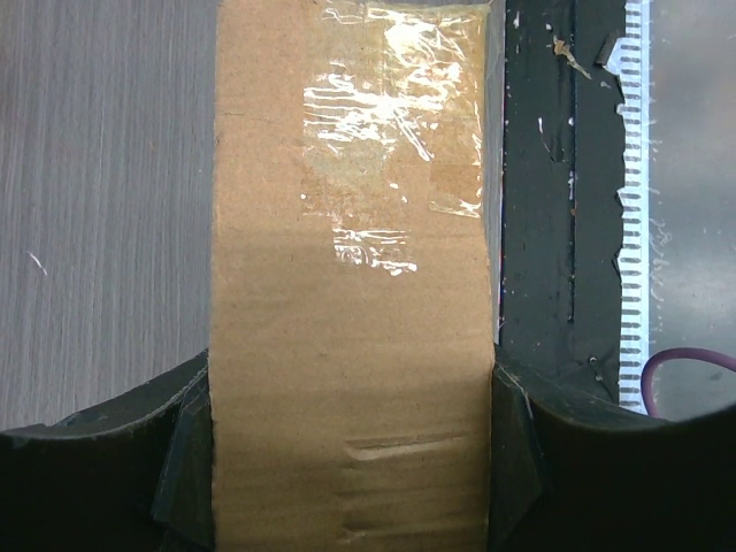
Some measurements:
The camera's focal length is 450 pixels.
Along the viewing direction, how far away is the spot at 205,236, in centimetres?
36.5 cm

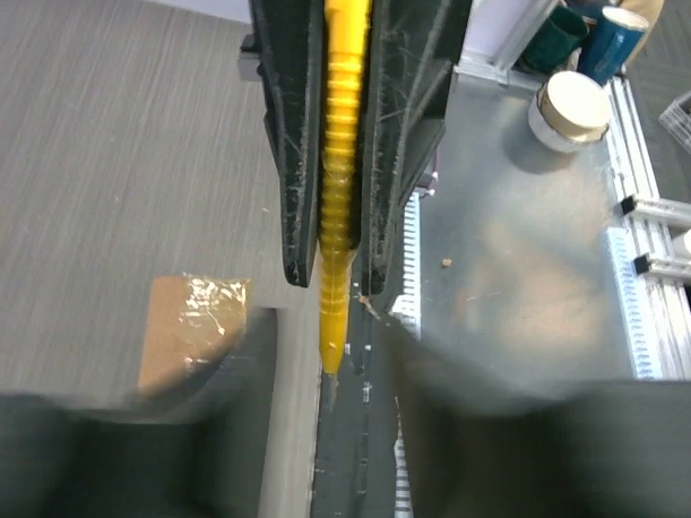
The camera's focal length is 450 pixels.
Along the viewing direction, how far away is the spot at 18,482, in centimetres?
4.4 cm

